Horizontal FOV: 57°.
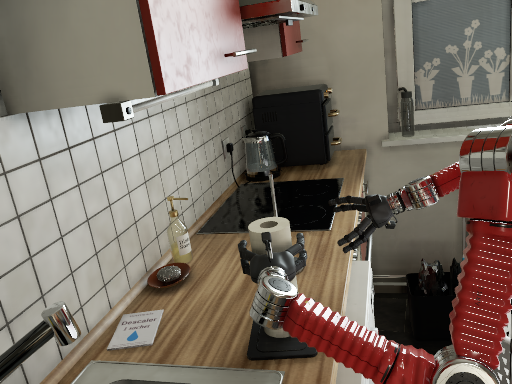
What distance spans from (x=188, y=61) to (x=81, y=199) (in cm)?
45.3

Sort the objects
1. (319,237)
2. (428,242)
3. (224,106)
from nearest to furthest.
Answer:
1. (319,237)
2. (224,106)
3. (428,242)

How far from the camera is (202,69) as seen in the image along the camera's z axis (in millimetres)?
1035

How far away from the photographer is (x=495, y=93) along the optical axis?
251.0cm

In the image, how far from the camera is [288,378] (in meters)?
0.937

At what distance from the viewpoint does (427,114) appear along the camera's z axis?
2.607m

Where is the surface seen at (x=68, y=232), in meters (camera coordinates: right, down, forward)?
(-0.442, 0.096, 1.113)

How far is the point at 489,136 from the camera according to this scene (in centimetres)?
71.5

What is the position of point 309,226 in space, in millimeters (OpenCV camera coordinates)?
(188, 121, 1658)

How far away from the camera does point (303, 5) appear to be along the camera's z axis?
1421 millimetres

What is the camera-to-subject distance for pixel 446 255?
2.721m

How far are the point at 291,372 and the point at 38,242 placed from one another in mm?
600

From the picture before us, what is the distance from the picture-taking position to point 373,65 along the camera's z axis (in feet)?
8.157

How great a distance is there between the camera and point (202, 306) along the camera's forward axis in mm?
1248

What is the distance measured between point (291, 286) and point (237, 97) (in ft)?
5.574

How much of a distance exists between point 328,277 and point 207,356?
16.66 inches

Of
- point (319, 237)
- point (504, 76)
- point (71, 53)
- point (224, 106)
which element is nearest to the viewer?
point (71, 53)

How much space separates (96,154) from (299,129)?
1341mm

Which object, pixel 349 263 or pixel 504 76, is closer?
pixel 349 263

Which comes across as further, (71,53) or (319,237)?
(319,237)

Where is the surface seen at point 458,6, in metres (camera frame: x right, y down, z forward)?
(1.040, -0.952, 2.422)

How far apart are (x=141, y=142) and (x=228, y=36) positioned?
0.444 metres
